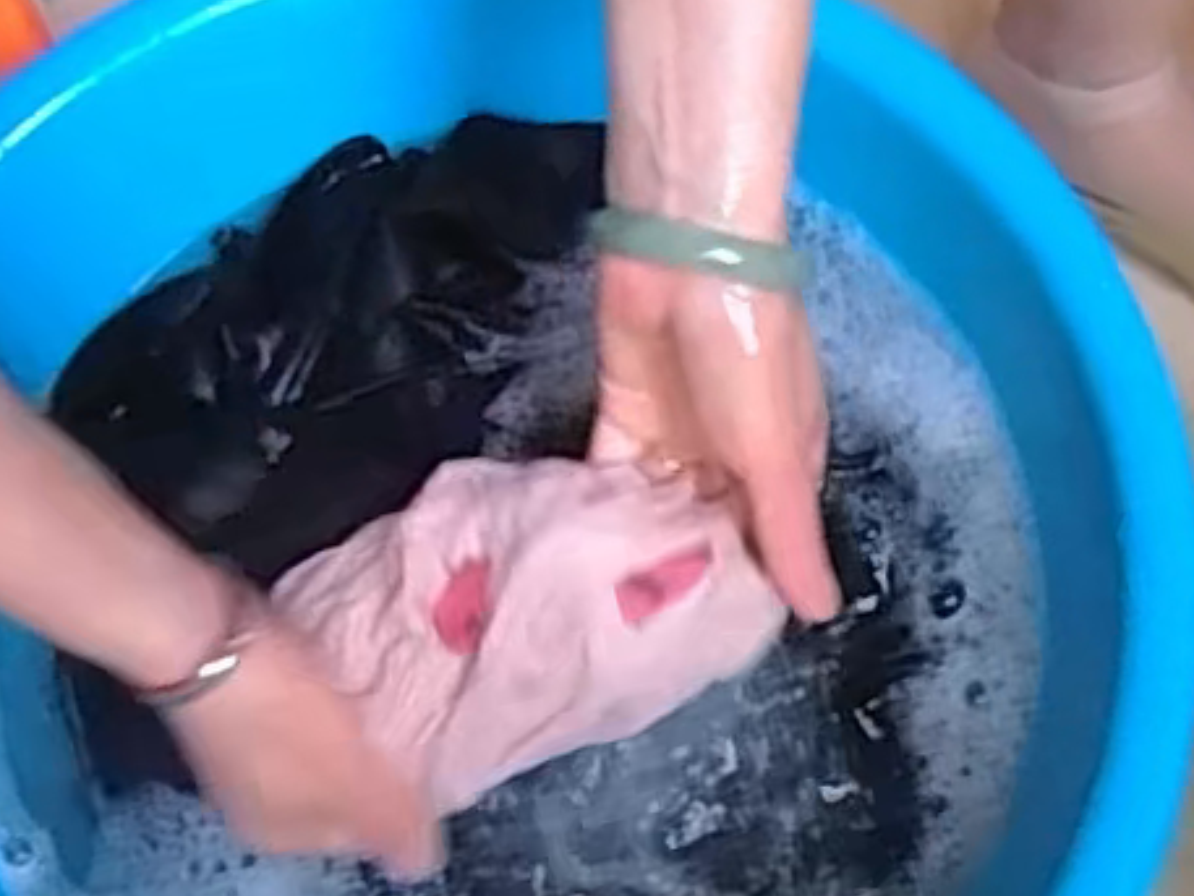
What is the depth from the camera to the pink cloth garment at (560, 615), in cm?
47.5
